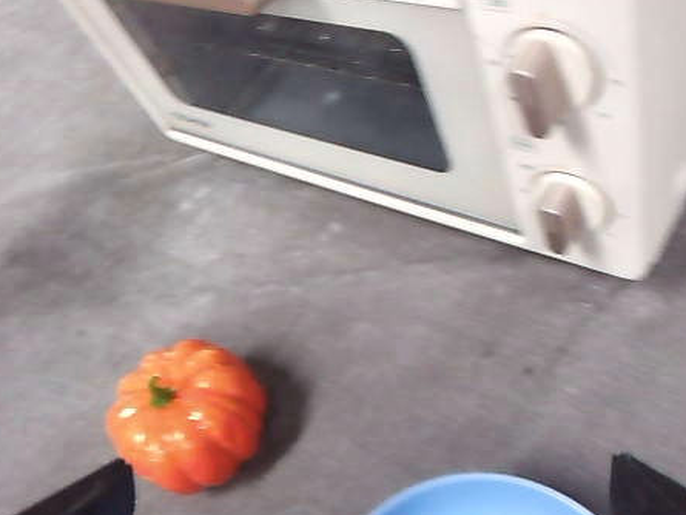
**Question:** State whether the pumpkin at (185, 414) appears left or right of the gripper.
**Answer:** Left, judging by the image.

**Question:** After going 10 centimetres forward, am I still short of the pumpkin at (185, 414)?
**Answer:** Yes

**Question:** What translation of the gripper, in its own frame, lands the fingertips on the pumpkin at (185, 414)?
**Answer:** It's 9.6 centimetres to the left, 10.6 centimetres down and 21.1 centimetres forward.

